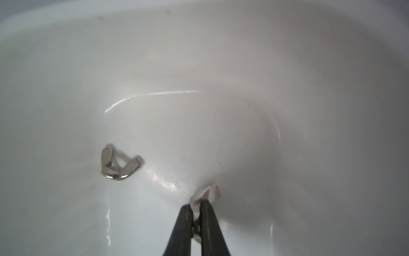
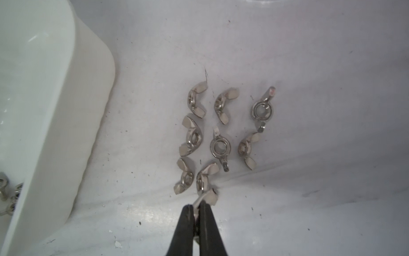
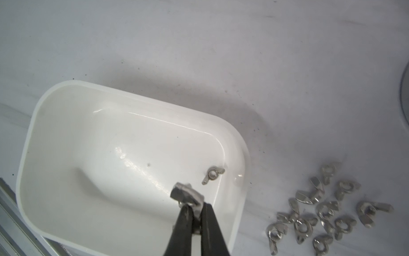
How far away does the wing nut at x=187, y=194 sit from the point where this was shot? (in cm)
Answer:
9.3
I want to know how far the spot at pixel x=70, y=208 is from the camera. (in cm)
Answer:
19.3
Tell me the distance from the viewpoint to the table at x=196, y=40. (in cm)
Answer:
22.0
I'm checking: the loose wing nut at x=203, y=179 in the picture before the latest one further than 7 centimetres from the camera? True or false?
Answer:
true
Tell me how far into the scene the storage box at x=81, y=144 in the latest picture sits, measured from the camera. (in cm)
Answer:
21.4
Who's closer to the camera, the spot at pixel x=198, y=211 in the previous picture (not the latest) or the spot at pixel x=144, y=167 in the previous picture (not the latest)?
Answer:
spot at pixel x=198, y=211 in the previous picture (not the latest)
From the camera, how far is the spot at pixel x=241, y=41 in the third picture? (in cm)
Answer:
22.0
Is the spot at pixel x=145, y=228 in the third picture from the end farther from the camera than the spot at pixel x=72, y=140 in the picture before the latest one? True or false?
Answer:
false
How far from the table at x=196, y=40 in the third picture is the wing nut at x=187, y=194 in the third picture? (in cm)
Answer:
20.3
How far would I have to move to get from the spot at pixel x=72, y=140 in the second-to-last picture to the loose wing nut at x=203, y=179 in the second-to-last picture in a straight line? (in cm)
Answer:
12.9
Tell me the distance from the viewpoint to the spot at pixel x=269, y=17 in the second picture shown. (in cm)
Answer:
16.0
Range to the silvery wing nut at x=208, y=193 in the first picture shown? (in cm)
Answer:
10.3
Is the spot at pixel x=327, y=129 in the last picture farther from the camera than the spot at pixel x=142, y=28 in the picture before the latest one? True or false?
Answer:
true
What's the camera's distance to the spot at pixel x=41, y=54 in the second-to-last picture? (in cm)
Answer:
18.5
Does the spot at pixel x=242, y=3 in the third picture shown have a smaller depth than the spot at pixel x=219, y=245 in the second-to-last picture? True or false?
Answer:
false
